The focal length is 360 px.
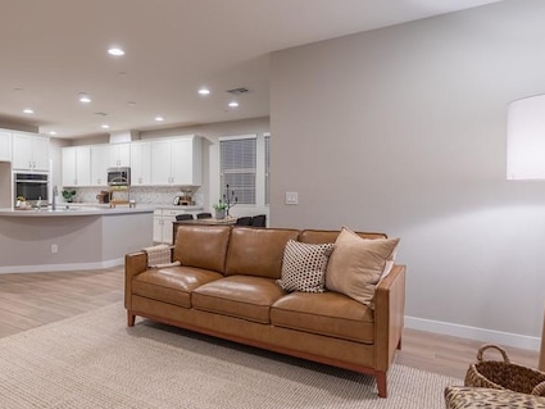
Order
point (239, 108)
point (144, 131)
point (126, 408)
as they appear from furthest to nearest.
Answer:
1. point (144, 131)
2. point (239, 108)
3. point (126, 408)

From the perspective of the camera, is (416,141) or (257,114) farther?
(257,114)

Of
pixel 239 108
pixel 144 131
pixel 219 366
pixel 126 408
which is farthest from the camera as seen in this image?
pixel 144 131

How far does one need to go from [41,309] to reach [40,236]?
6.36 ft

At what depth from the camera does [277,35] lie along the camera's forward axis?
3.45 m

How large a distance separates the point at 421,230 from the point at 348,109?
4.26 ft

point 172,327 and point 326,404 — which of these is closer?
point 326,404

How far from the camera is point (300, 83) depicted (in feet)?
12.5

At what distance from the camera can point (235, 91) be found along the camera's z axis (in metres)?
5.31

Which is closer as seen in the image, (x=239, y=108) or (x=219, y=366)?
(x=219, y=366)

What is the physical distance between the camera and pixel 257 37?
3.48 m

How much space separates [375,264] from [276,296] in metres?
0.70

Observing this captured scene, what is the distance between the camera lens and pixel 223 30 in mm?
3257

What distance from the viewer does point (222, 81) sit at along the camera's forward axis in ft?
15.8

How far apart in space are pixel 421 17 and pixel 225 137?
4.87 m

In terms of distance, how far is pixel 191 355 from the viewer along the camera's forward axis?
262 centimetres

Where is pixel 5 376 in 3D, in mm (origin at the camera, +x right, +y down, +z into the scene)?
(-1736, 1122, 2119)

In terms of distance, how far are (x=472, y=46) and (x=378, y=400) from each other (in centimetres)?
281

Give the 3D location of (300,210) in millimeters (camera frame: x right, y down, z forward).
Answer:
(267, 66, 3870)

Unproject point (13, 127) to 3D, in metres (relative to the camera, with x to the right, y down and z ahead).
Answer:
(-5.67, -1.69, 7.08)

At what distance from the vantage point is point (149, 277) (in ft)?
9.66

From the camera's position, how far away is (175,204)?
26.3 feet

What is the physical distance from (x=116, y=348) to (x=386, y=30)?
141 inches
